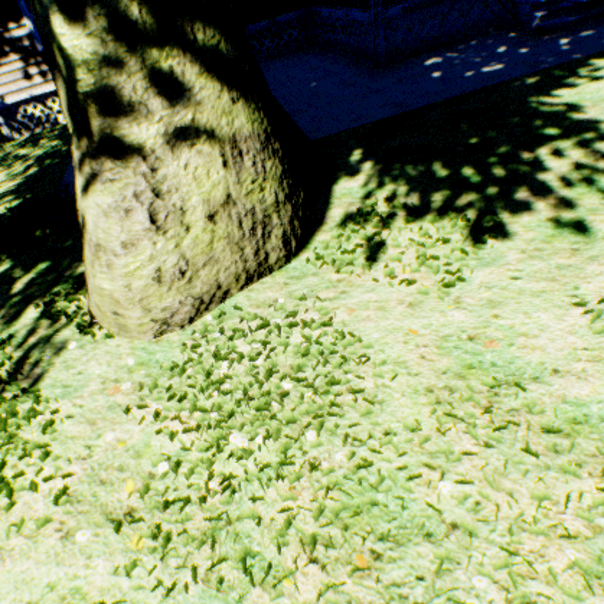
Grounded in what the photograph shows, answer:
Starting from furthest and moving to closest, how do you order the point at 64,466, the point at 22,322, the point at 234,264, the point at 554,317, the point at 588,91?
the point at 588,91 → the point at 22,322 → the point at 234,264 → the point at 554,317 → the point at 64,466

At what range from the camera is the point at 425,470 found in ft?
9.42

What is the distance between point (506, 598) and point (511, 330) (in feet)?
6.56

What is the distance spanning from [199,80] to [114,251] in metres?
1.65

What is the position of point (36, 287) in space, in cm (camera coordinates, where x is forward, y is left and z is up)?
(567, 346, 19)

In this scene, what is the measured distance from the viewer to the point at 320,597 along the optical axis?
2.35 meters

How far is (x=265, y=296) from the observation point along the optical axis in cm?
465

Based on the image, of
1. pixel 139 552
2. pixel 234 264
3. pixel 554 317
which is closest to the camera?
pixel 139 552

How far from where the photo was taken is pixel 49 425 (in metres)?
3.59

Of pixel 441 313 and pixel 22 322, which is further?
pixel 22 322

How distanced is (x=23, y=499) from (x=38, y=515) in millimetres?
226

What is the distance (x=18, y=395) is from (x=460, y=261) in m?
4.33

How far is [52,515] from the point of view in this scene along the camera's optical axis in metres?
2.93

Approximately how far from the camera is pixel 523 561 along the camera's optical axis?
2.40 m

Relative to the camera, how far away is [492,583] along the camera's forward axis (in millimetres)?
2332

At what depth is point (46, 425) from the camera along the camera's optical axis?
3561mm

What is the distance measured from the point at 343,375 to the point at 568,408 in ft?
4.76

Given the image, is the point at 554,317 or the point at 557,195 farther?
the point at 557,195

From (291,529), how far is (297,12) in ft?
50.8

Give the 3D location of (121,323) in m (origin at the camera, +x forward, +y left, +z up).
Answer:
(4.36, 1.78, -0.21)

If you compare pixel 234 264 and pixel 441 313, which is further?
pixel 234 264

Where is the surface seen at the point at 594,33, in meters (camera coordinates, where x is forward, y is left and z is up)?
(9.87, -5.47, 5.05)

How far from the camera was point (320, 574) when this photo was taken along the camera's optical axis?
2443 mm
